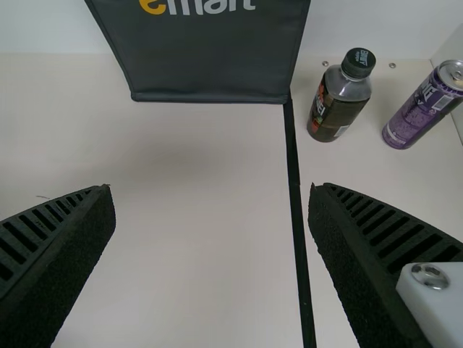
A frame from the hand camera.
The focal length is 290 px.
Operator: If this photo were printed on thin paper, held up to a light and viewed from the back, on which side would the purple can @ [439, 94] be: right or left?
A: left
B: right
Robot: A: left
Operator: If the purple can @ [439, 94] and the black strip @ [290, 130] were accidentally swapped, on which side of the black strip @ [290, 130] would the purple can @ [439, 94] then be, right or left?
A: left
B: right
Robot: A: left
